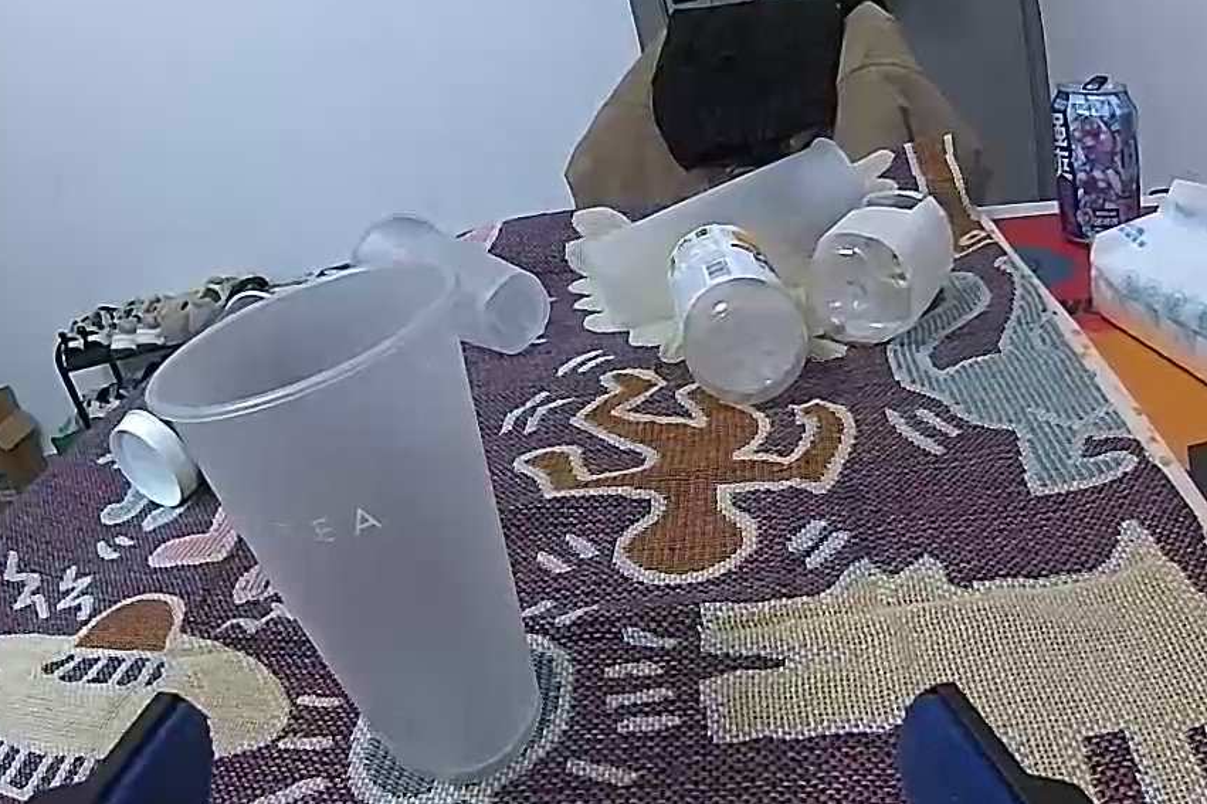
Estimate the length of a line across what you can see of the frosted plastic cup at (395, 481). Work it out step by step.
Real size ≈ 15.0 cm
Edge pixels: (270, 299), (538, 689)
Size in pixels = √((538 - 270)² + (689 - 299)²) = 473 px
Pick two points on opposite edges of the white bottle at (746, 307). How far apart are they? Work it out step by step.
Real size ≈ 5.8 cm
Edge pixels: (681, 340), (785, 288)
Size in pixels = √((785 - 681)² + (340 - 288)²) = 116 px
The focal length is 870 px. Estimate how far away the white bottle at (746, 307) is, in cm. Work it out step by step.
Distance from the camera = focal length · real size / size in pixels = 870 · 5.8 / 116 = 43.5 cm
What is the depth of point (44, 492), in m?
0.515
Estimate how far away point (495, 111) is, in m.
1.845
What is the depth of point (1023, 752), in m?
0.218
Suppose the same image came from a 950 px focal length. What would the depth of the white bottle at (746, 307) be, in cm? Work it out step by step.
Distance from the camera = focal length · real size / size in pixels = 950 · 5.8 / 116 = 47.5 cm
